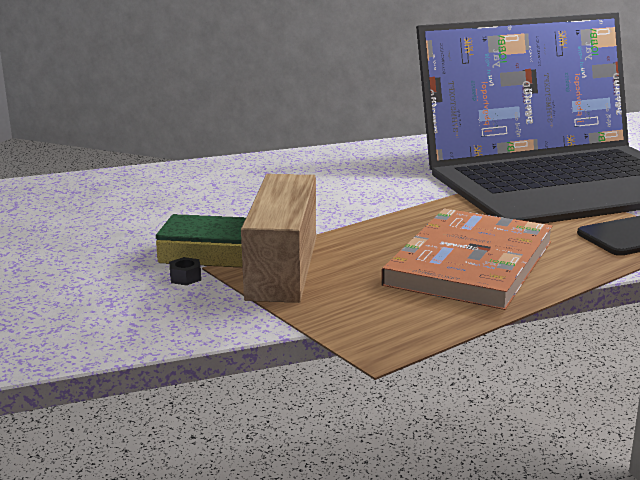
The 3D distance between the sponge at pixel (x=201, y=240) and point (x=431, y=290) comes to 25 cm.
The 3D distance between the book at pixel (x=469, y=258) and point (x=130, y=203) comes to 47 cm.
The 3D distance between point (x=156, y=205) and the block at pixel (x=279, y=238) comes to 34 cm.
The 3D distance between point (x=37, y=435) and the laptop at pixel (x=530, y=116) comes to 136 cm.
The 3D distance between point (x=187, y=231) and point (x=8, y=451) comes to 125 cm.
